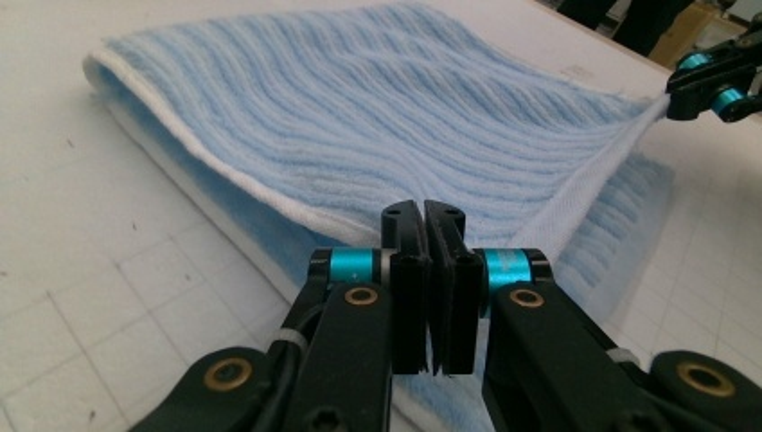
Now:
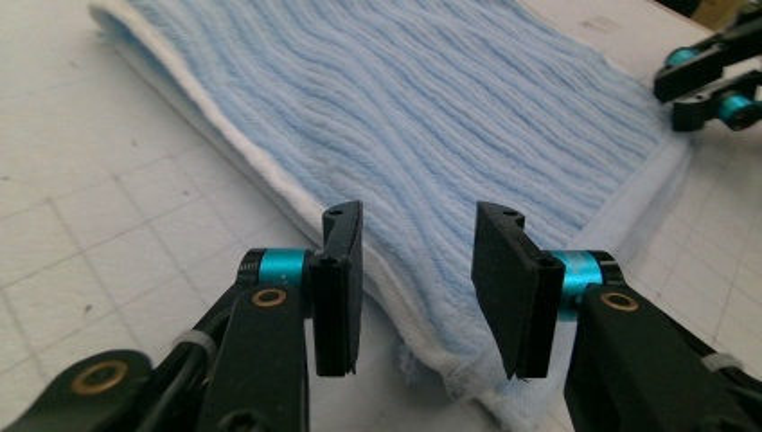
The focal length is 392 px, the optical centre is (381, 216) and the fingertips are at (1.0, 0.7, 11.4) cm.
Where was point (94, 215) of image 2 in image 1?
[96, 308]
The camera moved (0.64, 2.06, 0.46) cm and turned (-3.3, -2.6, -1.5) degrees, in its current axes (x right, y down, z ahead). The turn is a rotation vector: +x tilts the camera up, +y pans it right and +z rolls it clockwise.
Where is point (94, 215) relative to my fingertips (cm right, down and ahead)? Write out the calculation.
Same point in image 1: (96, 308)
Lens distortion: small
With the camera's turn undone = (96, 308) rotated by (3.3, 2.6, 1.5) degrees = (123, 275)
Parallax in y = 275 − 215 = 60 px
Pixels from centre = 275 − 216 = 59 px
Depth = (focal length × move down − pixels from centre × move ahead) ÷ parallax = (392 × 2.06 − 59 × 0.46) ÷ 60 = (807.52 − 27.14) ÷ 60 = 780.38 ÷ 60 = 13.0 cm
Right of the camera = (x − centre x) × depth ÷ focal length = (94 − 381) × 13.0 ÷ 392 = -9.5 cm
Down from the camera = (y − centre y) × depth ÷ focal length = (215 − 216) × 13.0 ÷ 392 = 0.0 cm
Offset = (right, down, depth) − fingertips = (-9.5, 0.0, 13.0) − (1.0, 0.7, 11.4) = (-10.5, -0.7, 1.6) cm
Between the fingers? no
